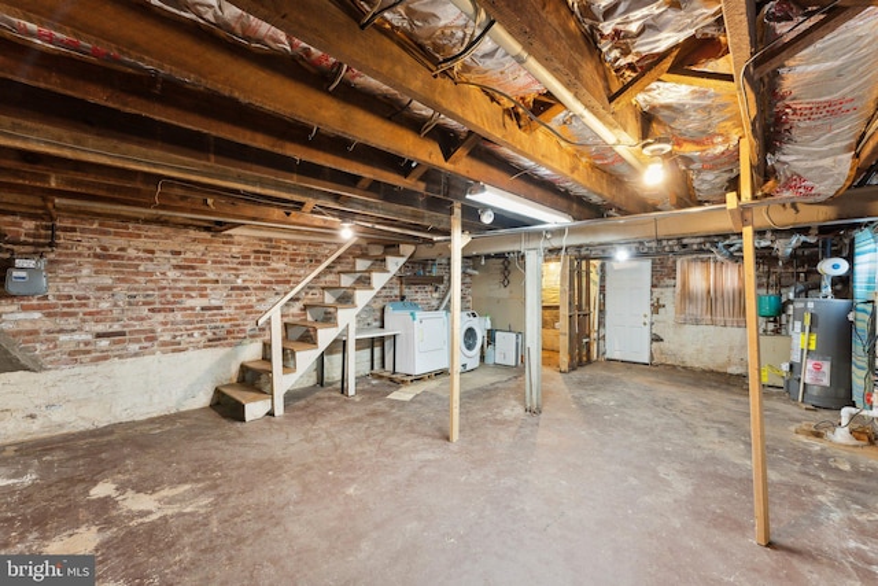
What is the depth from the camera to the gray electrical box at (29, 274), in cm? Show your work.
Edges: (5, 277), (47, 277)
Actual size across the view ≈ 34.3 cm
Size in pixels = 47 − 5 = 42 px
Focal length ≈ 380 px
Depth = focal length × actual size / size in pixels = 380 × 34.3 / 42 = 310.3 cm
